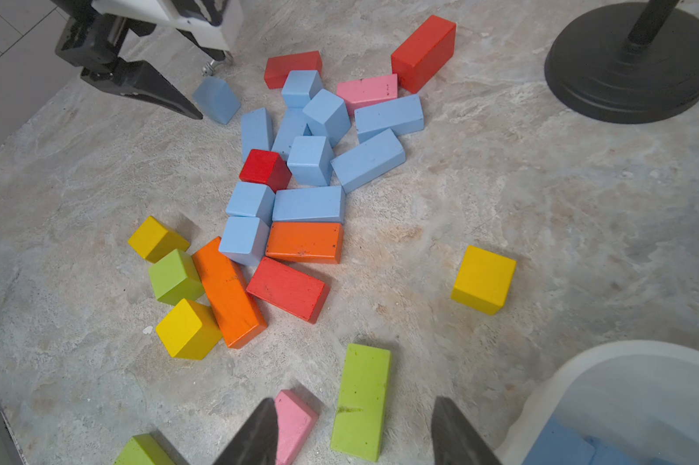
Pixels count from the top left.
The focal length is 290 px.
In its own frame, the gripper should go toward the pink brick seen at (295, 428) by 1.6 inches left and 3.9 inches down.
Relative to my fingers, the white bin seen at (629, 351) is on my right.
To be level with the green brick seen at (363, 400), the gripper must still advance 2.5 inches.
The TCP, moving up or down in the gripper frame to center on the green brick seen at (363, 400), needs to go 3.2 inches down.
